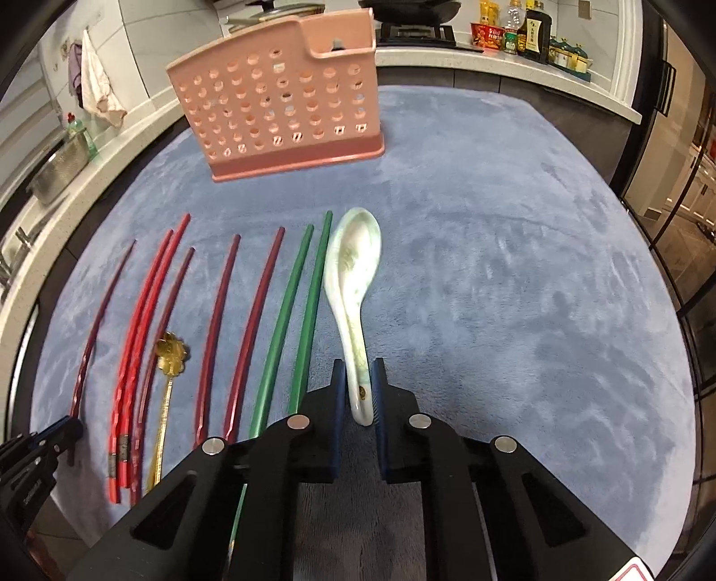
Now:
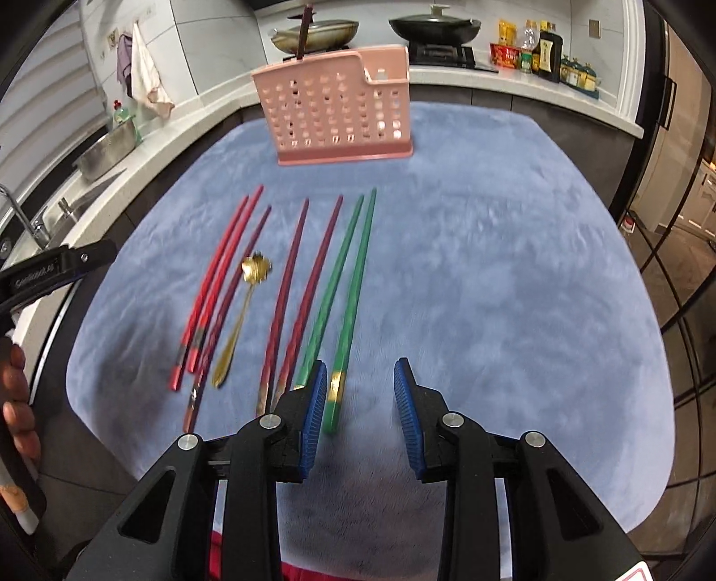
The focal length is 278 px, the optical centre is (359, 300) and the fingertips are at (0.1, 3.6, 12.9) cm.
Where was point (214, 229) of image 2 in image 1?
[135, 280]
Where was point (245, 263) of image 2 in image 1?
[159, 347]
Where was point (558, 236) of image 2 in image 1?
[592, 276]
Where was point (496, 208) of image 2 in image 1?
[509, 235]
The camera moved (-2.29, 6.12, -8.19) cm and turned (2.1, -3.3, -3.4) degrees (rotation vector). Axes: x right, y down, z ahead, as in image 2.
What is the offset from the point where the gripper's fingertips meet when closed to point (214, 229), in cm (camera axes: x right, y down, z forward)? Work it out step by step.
Same point in image 1: (135, 280)
Lens distortion: too large to triangulate
Depth: about 28.6 cm
Right of the camera: about -17.1 cm
Down from the camera: about -8.4 cm
From the fingertips = (right, down, depth) - fingertips = (-17.1, -8.4, 28.6) - (0.1, 3.6, 12.9) = (-17.2, -12.0, 15.7) cm
Between the fingers? no
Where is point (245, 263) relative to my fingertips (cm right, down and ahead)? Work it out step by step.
Same point in image 1: (159, 347)
Lens distortion: too large to triangulate
Depth: about 22.5 cm
Right of the camera: about -9.9 cm
Down from the camera: about -3.2 cm
From the fingertips = (right, down, depth) - fingertips = (-9.9, -3.2, 22.5) - (0.1, 3.6, 12.9) = (-10.0, -6.8, 9.6) cm
Between the fingers? no
